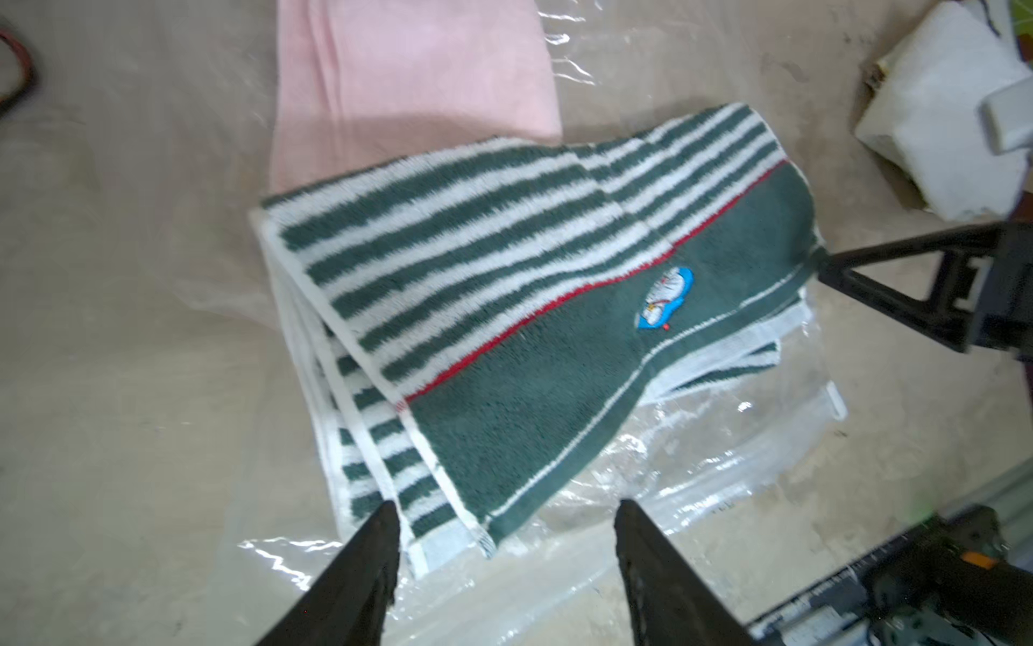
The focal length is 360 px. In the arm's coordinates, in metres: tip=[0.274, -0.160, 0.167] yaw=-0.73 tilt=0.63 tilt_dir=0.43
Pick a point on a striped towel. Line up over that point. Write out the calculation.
Striped towel: pixel (514, 288)
Where the gripper would land: (468, 450)
Offset right in the image ≈ 0.022 m
Offset up in the image ≈ 0.073 m
Image right, in the arm's axes = (cos(yaw), sin(yaw)) = (cos(-0.73), sin(-0.73)) = (0.745, -0.667)
Image up, in the arm's axes = (-sin(yaw), cos(yaw)) = (0.667, 0.745)
Move = offset right × image right + offset up × image up = 0.022 × (0.745, -0.667) + 0.073 × (0.667, 0.745) = (0.065, 0.040) m
Target = tip + move = (0.274, -0.160) + (0.065, 0.040) = (0.339, -0.120) m
Length of the move = √(0.065² + 0.040²) = 0.076 m
Lined up already (within 0.02 m)? 0.076 ≥ 0.02, so no
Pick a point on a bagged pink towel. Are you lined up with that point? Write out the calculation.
Bagged pink towel: pixel (475, 65)
Where the gripper would land: (468, 450)
Offset right in the image ≈ 0.008 m
Offset up in the image ≈ 0.208 m
Image right, in the arm's axes = (cos(yaw), sin(yaw)) = (cos(-0.73), sin(-0.73)) = (0.745, -0.667)
Image up, in the arm's axes = (-sin(yaw), cos(yaw)) = (0.667, 0.745)
Move = offset right × image right + offset up × image up = 0.008 × (0.745, -0.667) + 0.208 × (0.667, 0.745) = (0.145, 0.150) m
Target = tip + move = (0.274, -0.160) + (0.145, 0.150) = (0.419, -0.010) m
Length of the move = √(0.145² + 0.150²) = 0.209 m
Lined up (within 0.02 m)? 0.209 ≥ 0.02, so no
